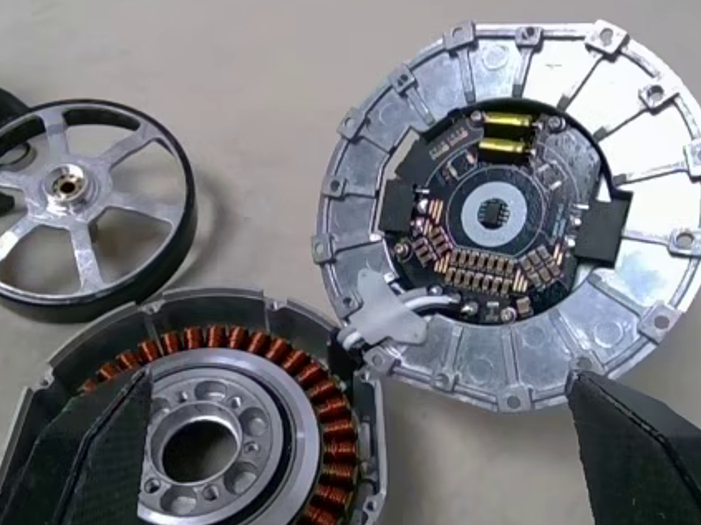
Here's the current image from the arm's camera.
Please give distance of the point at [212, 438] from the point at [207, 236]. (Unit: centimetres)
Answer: Approx. 7.9 centimetres
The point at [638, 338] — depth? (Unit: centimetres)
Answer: Approx. 12.1 centimetres
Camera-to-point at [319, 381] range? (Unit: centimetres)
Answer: Approx. 15.0 centimetres
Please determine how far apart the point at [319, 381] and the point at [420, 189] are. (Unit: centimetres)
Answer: Approx. 4.9 centimetres
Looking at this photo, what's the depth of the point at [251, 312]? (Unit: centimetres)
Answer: Approx. 16.0 centimetres
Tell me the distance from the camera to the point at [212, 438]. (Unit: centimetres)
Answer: Approx. 14.8 centimetres
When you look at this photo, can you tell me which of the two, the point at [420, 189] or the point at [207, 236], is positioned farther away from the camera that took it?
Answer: The point at [207, 236]
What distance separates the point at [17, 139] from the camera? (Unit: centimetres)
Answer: Approx. 20.1 centimetres
